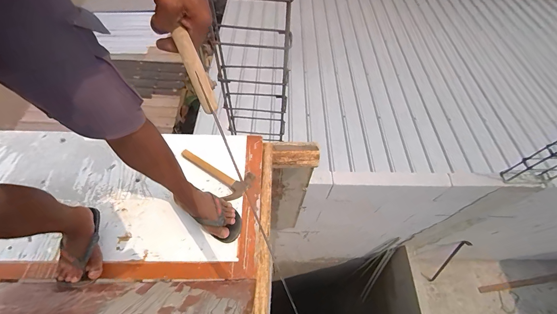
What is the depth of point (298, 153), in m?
0.98
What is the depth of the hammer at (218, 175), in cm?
89.3
